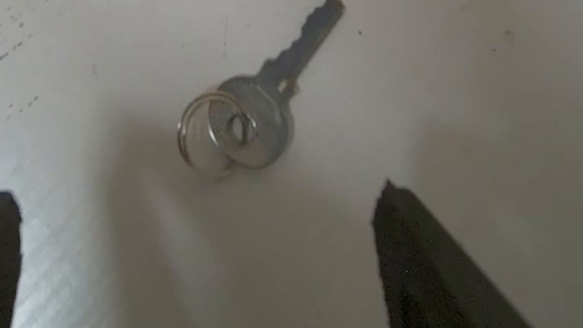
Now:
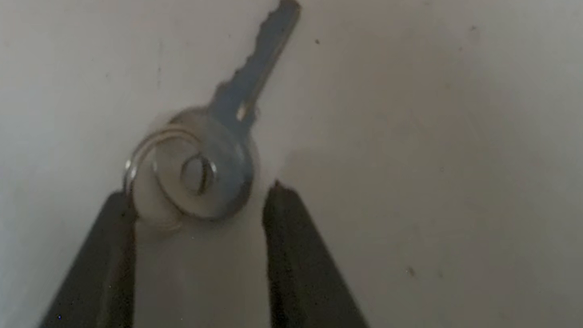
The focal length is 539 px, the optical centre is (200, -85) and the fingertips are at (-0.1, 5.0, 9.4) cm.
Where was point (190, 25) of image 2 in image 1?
[248, 11]
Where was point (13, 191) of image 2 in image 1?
[107, 127]
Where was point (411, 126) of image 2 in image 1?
[439, 113]
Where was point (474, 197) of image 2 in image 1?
[498, 181]
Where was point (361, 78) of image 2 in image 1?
[395, 68]
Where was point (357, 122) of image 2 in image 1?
[388, 105]
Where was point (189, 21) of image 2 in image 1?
[247, 7]
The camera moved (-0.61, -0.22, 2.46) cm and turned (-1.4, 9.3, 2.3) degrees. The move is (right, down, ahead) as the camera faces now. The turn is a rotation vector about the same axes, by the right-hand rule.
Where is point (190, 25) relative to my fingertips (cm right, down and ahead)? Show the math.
Same point in image 1: (248, 11)
Lens distortion: small
With the camera's turn undone = (248, 11) rotated by (1.4, -9.3, -2.3) degrees = (164, -3)
Disparity in y = -3 - 25 = -28 px
Pixels from centre = -3 - (-85) = 82 px
Depth = (focal length * move down - pixels from centre * move ahead) / disparity = (539 * (-0.22) - 82 * 2.46) / (-28) = (-118.58 - 201.72) / (-28) = -320.3 / (-28) = 11.4 cm
Right of the camera = (x - centre x) * depth / focal length = (190 - 200) * 11.4 / 539 = -0.2 cm
Down from the camera = (y - centre y) * depth / focal length = (25 - (-85)) * 11.4 / 539 = 2.3 cm
Offset = (right, down, depth) - fingertips = (-0.2, 2.3, 11.4) - (-0.1, 5.0, 9.4) = (-0.1, -2.7, 2.0) cm
Would the fingertips close on that exact spot? no
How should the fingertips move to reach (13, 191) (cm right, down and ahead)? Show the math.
Same point in image 1: (107, 127)
Lens distortion: small
With the camera's turn undone = (107, 127) rotated by (1.4, -9.3, -2.3) degrees = (24, 126)
Disparity in y = 126 - 191 = -65 px
Pixels from centre = 126 - (-85) = 211 px
Depth = (focal length * move down - pixels from centre * move ahead) / disparity = (539 * (-0.22) - 211 * 2.46) / (-65) = (-118.58 - 519.06) / (-65) = -637.64 / (-65) = 9.8 cm
Right of the camera ≈ -3.4 cm
Down from the camera ≈ 4.7 cm
Offset = (right, down, depth) - fingertips = (-3.4, 4.7, 9.8) - (-0.1, 5.0, 9.4) = (-3.3, -0.3, 0.4) cm
Would the fingertips close on that exact spot? maybe
